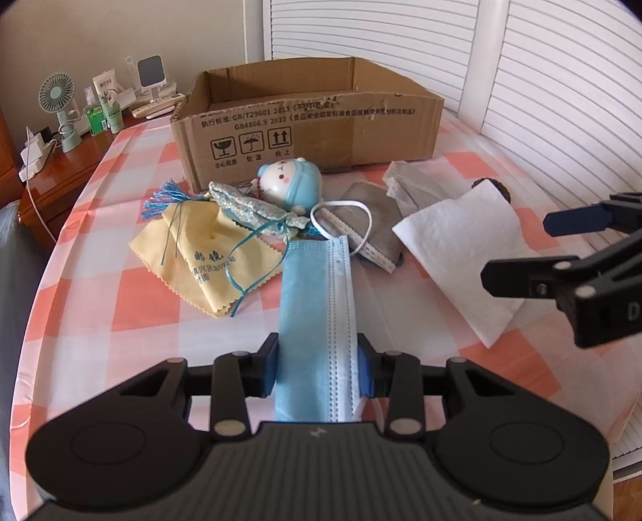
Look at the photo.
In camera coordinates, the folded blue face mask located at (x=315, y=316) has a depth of 0.151 meters.
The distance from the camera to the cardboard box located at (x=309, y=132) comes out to 0.242 meters.
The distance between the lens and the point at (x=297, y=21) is 0.641 meters.
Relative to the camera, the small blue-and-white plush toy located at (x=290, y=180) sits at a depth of 0.206 meters.
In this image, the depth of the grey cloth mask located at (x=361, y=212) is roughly 0.214 meters.
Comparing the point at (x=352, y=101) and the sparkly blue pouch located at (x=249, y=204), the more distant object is the point at (x=352, y=101).
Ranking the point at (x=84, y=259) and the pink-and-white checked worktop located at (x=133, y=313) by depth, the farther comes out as the point at (x=84, y=259).
